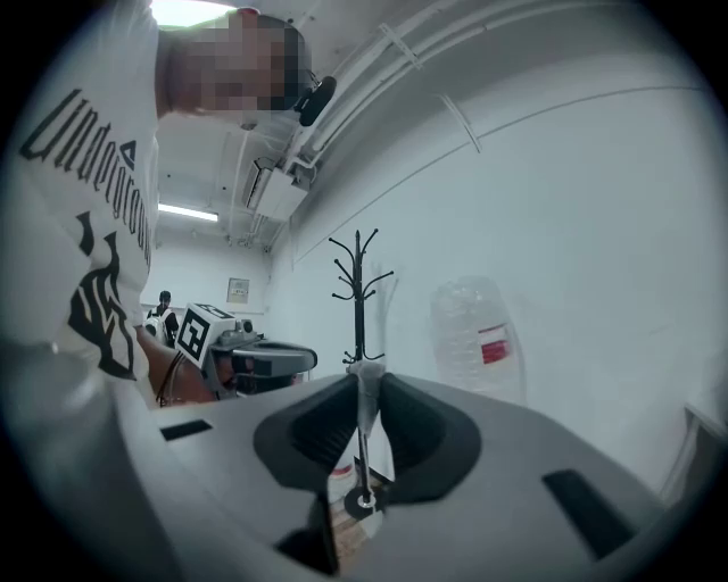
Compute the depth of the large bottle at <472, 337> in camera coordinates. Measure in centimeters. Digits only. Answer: 44.4
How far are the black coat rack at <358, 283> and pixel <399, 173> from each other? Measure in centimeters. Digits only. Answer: 87.8
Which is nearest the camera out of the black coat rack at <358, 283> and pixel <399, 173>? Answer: black coat rack at <358, 283>
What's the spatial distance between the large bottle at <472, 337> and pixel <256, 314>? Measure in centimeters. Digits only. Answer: 403.1
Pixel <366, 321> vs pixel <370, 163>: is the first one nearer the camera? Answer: yes
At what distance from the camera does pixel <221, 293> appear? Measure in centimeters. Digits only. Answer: 292.7
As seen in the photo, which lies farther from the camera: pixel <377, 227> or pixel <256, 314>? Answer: pixel <256, 314>
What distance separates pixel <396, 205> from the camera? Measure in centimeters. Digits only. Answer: 109.8
